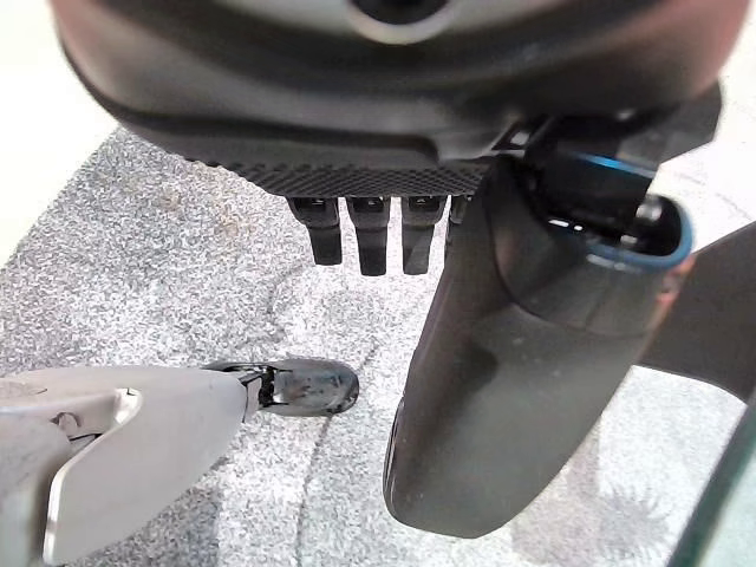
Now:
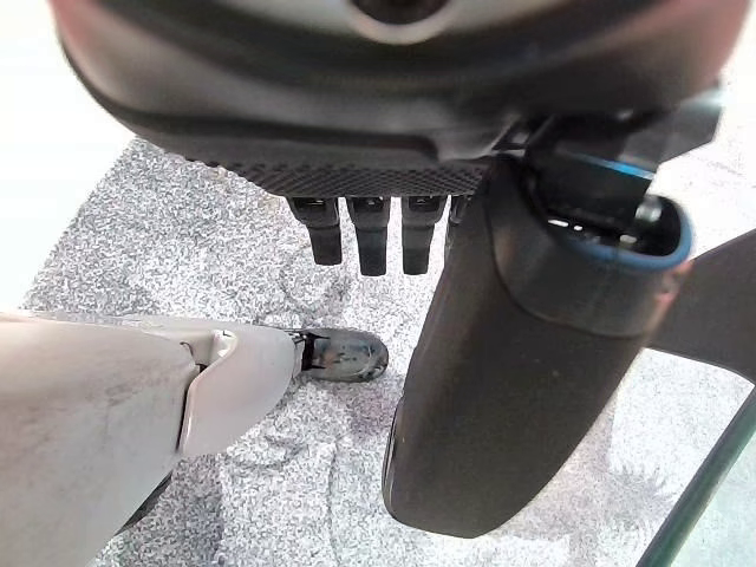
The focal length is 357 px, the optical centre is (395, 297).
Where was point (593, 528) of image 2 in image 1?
[587, 560]
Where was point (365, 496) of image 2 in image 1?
[339, 544]
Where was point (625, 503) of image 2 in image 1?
[618, 529]
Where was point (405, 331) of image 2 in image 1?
[377, 357]
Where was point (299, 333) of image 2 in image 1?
[258, 368]
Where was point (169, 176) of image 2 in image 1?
[117, 206]
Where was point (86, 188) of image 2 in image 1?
[27, 222]
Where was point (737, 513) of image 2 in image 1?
[733, 530]
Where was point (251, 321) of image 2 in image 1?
[205, 358]
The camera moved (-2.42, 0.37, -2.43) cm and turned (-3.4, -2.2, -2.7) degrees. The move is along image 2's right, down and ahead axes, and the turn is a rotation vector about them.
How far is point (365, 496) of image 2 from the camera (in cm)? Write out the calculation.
In image 1: (339, 544)
Lens distortion: small
Corrected for the turn = (339, 544) rotated by (3.4, 2.2, 2.7) degrees = (344, 510)
Shift in x = 344 - 365 = -21 px
Pixels from centre = 344 - 395 = -51 px
Depth = (focal length * move right - pixels from centre * move ahead) / shift = (357 * (-2.42) - (-51) * (-2.43)) / (-21) = (-863.94 - 123.93) / (-21) = -987.87 / (-21) = 47.0 cm
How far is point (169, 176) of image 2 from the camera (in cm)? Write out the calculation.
In image 1: (117, 206)
Lens distortion: small
Corrected for the turn = (117, 206) rotated by (3.4, 2.2, 2.7) degrees = (139, 173)
Shift in x = 139 - 169 = -30 px
Pixels from centre = 139 - 395 = -256 px
Depth = (focal length * move right - pixels from centre * move ahead) / shift = (357 * (-2.42) - (-256) * (-2.43)) / (-30) = (-863.94 - 622.08) / (-30) = -1486.02 / (-30) = 49.5 cm
